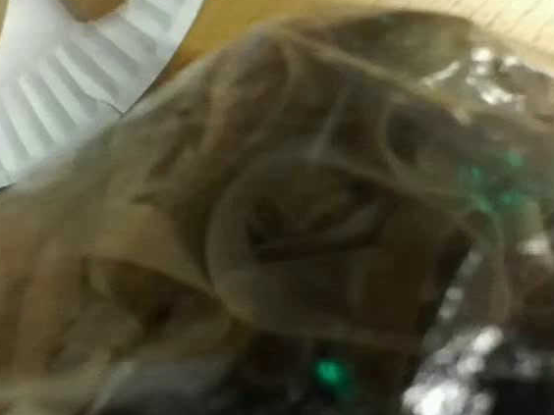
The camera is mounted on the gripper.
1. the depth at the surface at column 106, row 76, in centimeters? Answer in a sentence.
Measured from the camera, the surface at column 106, row 76 is 22.9cm away.
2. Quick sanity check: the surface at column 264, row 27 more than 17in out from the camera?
no
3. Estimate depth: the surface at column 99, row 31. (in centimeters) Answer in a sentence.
The distance from the camera to the surface at column 99, row 31 is 22.8cm.
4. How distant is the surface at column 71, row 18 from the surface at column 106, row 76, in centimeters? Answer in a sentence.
The 3D distance between the surface at column 106, row 76 and the surface at column 71, row 18 comes to 2.1cm.
